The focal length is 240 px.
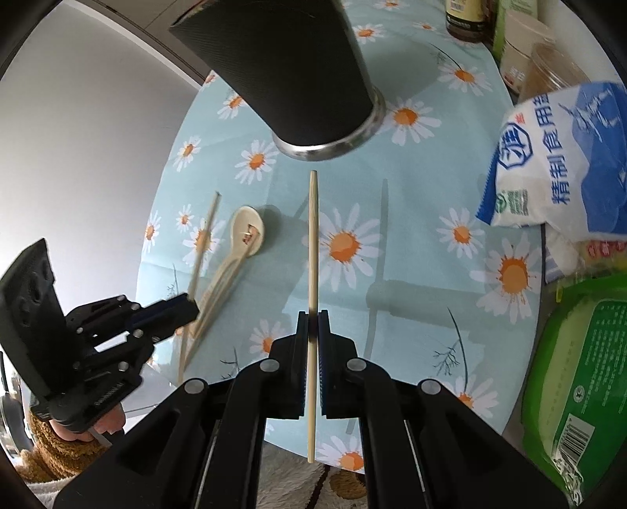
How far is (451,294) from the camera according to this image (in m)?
0.146

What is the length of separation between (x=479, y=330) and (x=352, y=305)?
0.098 m

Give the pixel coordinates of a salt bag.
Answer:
(556, 165)

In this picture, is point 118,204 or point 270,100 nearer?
point 270,100

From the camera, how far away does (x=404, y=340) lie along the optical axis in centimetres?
15.4

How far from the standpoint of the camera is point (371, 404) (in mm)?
59

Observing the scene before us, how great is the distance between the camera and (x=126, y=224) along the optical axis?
1088mm

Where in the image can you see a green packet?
(580, 372)

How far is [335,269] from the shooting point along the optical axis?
0.183m

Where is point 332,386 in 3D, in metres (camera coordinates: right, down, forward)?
(0.007, 0.042, 0.072)

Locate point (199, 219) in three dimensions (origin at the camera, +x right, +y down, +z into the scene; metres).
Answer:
(-0.128, -0.047, 0.254)

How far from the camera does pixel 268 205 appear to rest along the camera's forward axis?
0.712 feet

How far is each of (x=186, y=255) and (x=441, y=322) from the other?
0.863 feet

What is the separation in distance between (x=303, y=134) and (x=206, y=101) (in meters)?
0.259

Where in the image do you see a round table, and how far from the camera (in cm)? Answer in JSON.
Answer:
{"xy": [392, 298], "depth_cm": 16.3}

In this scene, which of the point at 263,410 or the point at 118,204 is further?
the point at 118,204

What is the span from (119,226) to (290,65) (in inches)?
56.34

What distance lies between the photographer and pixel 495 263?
5.33 inches

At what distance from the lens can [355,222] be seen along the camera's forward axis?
18.2cm

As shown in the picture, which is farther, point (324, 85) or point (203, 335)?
point (203, 335)
